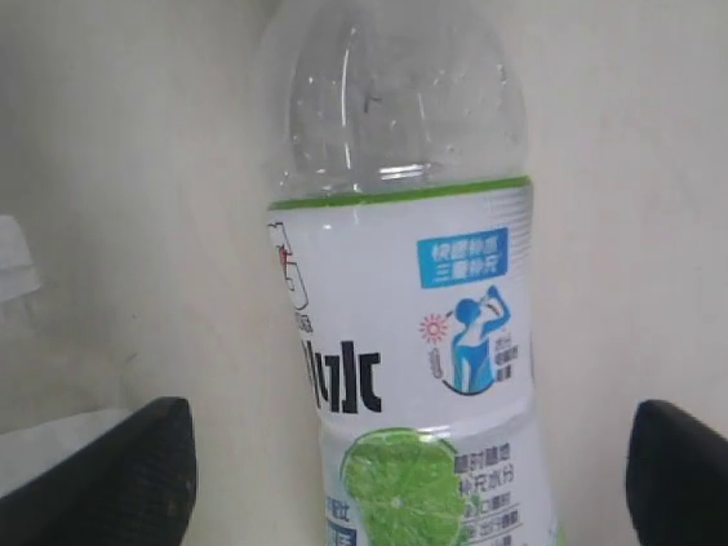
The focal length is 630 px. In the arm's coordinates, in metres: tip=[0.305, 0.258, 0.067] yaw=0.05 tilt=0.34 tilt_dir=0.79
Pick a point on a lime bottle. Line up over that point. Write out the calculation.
Lime bottle: at (408, 346)
Spot straight below the gripper: (392, 410)
Gap right in the image ~ 0.003 m
Gap up in the image ~ 0.015 m
Image right, in the arm's axes = (cos(yaw), sin(yaw)) = (cos(0.05), sin(0.05)) = (0.999, 0.050)
Image up, in the arm's axes = (-sin(yaw), cos(yaw)) = (-0.050, 0.999)
Move = gap right * image right + gap up * image up = 0.003 * (0.999, 0.050) + 0.015 * (-0.050, 0.999) = (0.002, 0.015) m
Target = tip + move = (0.305, 0.258) + (0.002, 0.015) = (0.307, 0.273) m
Distance to move = sqrt(0.002**2 + 0.015**2) = 0.015 m
Lined up already (within 0.02 m)? 0.015 < 0.02, so yes
